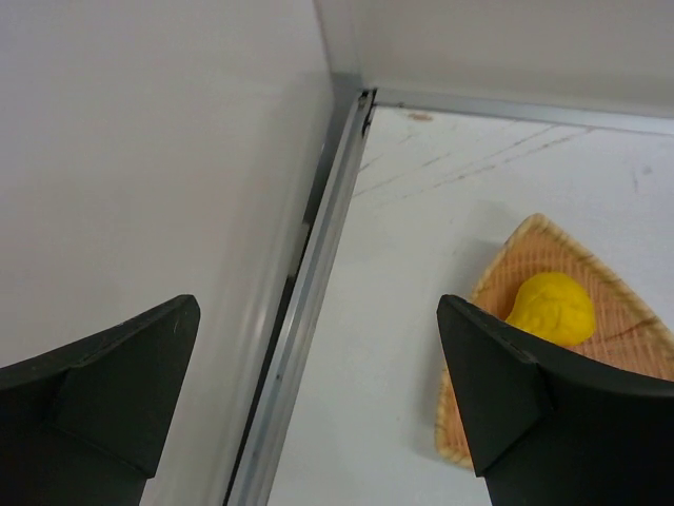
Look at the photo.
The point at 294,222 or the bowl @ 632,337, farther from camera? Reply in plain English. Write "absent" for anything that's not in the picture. The point at 294,222 is deeper.
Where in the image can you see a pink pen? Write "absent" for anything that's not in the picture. absent
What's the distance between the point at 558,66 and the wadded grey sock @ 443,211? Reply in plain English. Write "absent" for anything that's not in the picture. absent
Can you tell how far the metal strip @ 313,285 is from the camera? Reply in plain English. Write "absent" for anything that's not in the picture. I'd say 456 millimeters.
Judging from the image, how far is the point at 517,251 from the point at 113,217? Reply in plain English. Looks like 323 millimeters.
